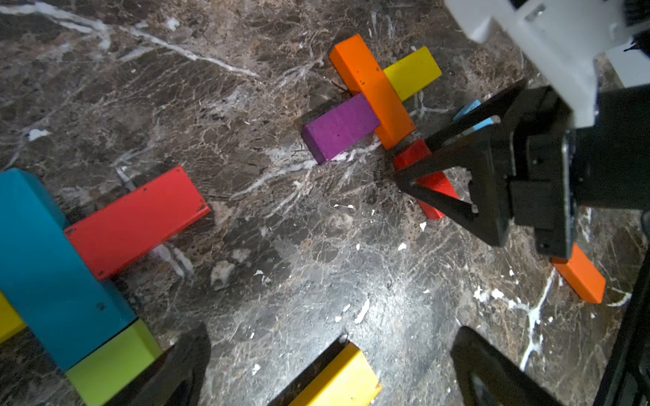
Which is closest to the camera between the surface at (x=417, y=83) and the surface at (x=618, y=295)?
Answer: Closer: the surface at (x=417, y=83)
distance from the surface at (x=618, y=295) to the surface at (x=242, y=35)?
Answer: approx 485 mm
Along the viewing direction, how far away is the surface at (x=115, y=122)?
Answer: Looks like 149 mm.
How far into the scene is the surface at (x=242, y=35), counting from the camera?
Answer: Close to 184 mm.
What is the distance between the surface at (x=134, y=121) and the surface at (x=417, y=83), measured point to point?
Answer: That's roughly 217 mm.
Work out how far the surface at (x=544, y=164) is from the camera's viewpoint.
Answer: Somewhere near 109 mm.
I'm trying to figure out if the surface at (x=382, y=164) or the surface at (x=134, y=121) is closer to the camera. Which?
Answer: The surface at (x=134, y=121) sits closer.
